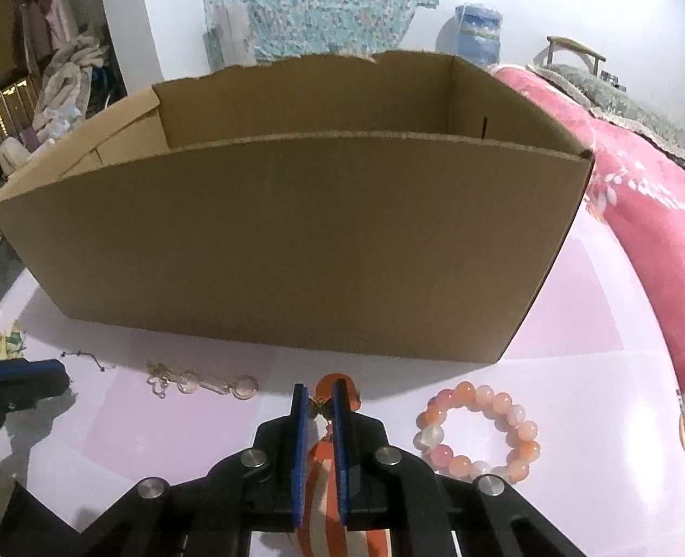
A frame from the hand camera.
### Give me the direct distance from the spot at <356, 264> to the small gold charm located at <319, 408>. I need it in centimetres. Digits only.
6

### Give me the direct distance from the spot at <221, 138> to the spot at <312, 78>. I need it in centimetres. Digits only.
11

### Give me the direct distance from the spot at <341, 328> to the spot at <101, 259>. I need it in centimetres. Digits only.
12

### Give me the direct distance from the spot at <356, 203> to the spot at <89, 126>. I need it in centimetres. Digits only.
25

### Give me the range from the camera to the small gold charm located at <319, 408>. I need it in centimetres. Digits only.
13

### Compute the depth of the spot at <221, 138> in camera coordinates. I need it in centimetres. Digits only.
30

